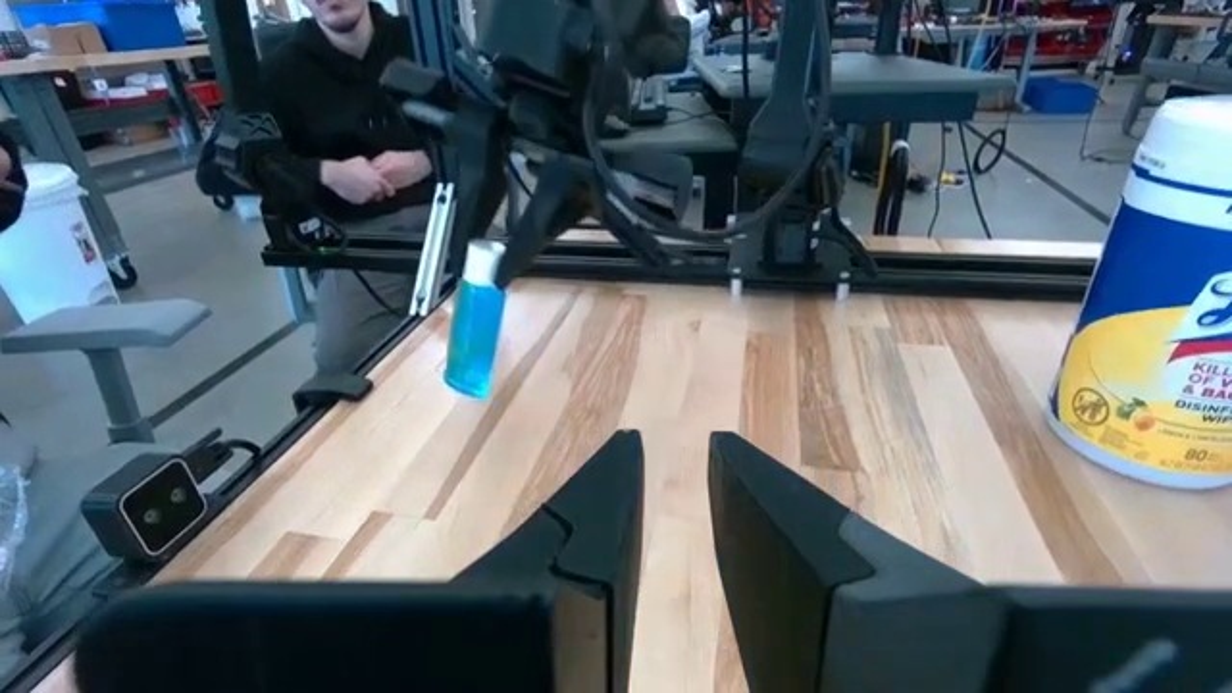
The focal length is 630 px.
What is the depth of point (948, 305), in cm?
61.5
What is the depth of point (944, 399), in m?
0.474
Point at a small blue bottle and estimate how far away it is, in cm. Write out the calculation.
Location: (482, 299)
Opposite edges: (465, 394), (489, 241)
Size in the image = sqrt((489 - 465)**2 + (394 - 241)**2) = 155 px
Actual size ~ 8.9 cm
Distance = focal length * actual size / size in the image = 630 * 8.9 / 155 = 36.2 cm
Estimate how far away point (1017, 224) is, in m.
3.145
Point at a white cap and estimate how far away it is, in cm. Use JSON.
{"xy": [486, 251], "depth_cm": 34.0}
